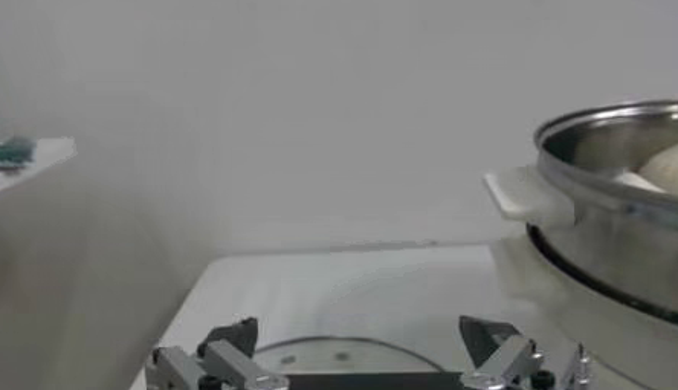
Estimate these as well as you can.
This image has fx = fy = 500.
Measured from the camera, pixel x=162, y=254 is 75.3 cm away.
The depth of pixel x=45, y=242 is 76.1 cm.
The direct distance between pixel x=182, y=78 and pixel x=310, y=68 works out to 17.3 cm.
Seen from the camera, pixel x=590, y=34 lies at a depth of 61.3 cm.
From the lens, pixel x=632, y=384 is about 31.0 cm away.
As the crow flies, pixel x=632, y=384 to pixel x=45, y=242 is 78.1 cm.
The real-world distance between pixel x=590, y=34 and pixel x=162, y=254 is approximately 65.4 cm.
